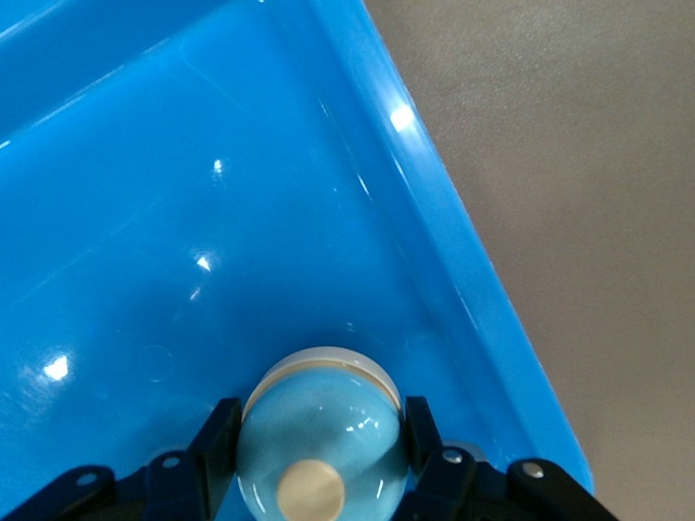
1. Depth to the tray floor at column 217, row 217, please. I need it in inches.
~6.6 in
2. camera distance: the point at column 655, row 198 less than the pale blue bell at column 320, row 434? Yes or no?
No
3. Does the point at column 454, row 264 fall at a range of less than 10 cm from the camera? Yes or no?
No
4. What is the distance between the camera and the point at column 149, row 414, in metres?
~0.180 m
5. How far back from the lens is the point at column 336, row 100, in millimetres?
~155 mm
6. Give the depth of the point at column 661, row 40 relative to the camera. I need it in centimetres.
~15.6 cm
